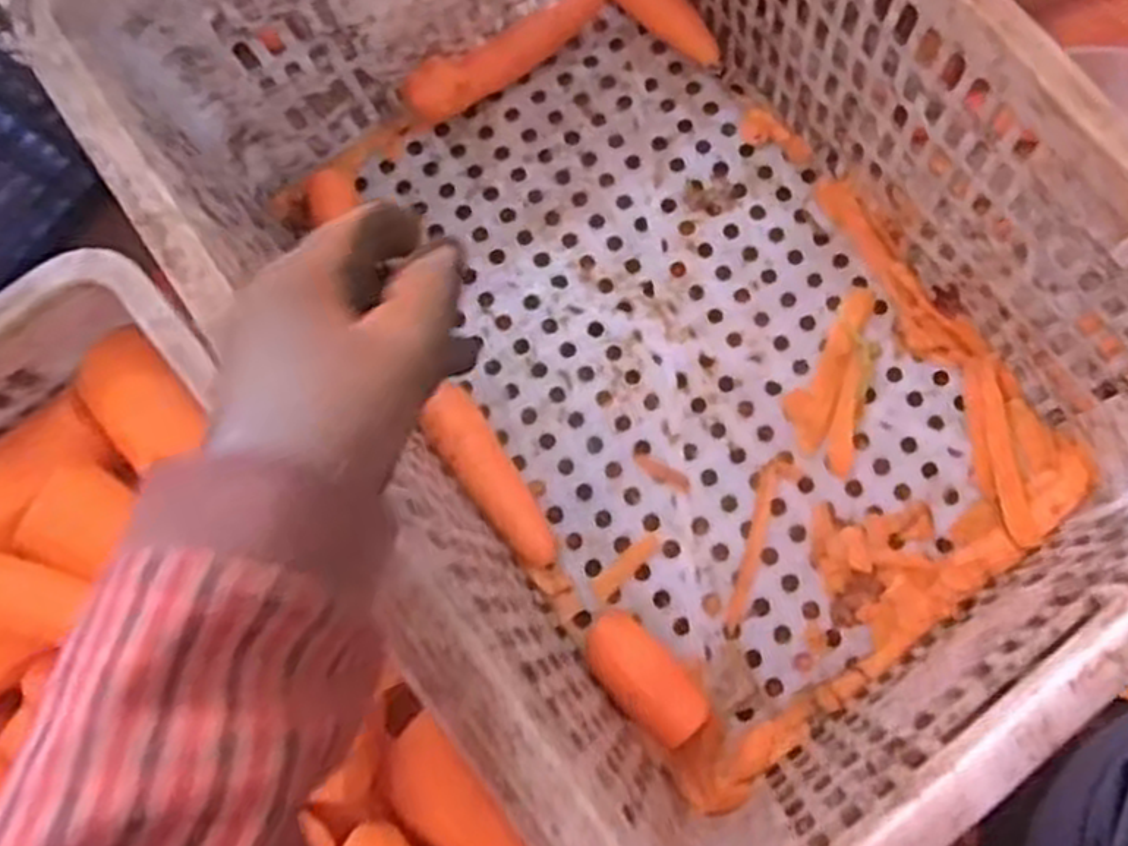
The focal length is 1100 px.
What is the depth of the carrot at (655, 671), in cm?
63.3
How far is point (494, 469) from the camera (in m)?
0.651
